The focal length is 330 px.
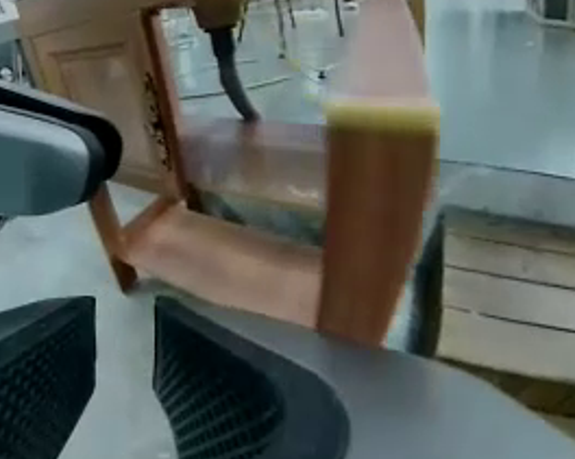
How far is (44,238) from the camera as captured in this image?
0.968 m

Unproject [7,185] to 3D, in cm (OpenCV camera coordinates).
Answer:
(-6.1, -0.7, 5.5)

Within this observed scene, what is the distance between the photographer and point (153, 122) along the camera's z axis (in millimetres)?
401

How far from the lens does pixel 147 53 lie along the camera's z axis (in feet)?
1.095

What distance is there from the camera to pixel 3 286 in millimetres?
791

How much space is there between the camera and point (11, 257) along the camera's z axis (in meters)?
0.887

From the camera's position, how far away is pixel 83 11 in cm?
31.0

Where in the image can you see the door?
(377, 172)

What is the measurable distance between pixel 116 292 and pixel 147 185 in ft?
1.598

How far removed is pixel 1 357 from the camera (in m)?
0.055

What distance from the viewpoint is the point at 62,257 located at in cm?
91.1

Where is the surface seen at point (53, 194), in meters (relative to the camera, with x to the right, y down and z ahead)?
(-0.053, -0.006, 0.063)
